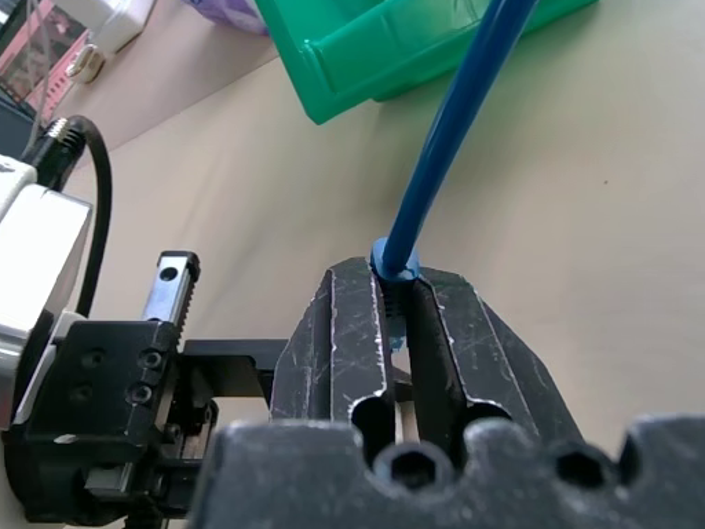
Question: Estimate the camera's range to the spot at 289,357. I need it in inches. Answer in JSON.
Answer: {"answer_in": 2.8}

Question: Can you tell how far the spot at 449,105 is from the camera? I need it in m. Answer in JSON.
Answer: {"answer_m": 0.074}

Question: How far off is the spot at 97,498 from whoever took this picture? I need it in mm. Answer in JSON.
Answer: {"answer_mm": 137}

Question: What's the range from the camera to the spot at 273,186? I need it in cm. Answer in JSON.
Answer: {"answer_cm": 26.7}

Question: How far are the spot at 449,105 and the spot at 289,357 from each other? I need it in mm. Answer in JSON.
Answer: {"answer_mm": 40}

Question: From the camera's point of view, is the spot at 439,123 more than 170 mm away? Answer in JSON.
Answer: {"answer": false}

